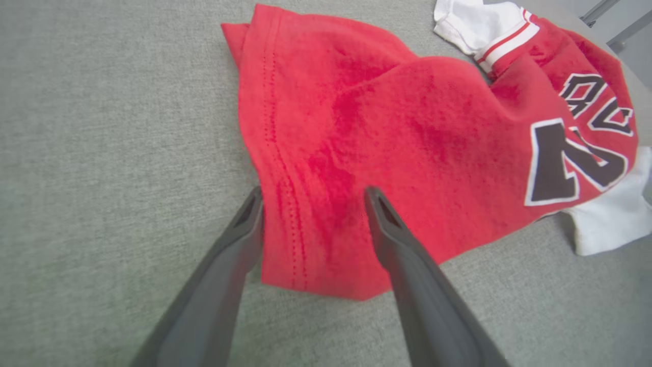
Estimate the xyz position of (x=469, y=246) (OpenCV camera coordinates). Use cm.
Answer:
(7.9, 3.8, 13.4)

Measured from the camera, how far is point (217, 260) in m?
0.070

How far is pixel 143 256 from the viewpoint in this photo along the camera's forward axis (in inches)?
4.01

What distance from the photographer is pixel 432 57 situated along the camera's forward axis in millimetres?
125

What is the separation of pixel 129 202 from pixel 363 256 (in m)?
0.109

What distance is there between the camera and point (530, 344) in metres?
0.133

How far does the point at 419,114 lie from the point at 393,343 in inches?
4.39

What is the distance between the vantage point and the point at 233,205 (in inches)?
4.64

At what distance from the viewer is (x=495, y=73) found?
7.95 inches

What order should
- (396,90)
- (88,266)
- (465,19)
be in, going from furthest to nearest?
(465,19)
(396,90)
(88,266)

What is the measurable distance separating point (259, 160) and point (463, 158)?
103 mm

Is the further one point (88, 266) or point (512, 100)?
point (512, 100)

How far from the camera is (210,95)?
0.457 ft

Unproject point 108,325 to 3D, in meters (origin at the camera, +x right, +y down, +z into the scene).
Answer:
(-0.082, 0.057, 0.091)

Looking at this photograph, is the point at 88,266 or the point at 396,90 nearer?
the point at 88,266

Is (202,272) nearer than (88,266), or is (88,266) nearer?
(202,272)

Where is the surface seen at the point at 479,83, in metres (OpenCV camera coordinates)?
(0.076, -0.046, 0.120)

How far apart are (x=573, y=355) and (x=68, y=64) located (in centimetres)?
33.6

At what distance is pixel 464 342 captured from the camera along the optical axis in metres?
0.052

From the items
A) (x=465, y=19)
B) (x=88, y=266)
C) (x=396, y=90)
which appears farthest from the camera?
(x=465, y=19)

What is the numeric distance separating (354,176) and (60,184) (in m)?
0.134

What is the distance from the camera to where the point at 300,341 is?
10.4 centimetres
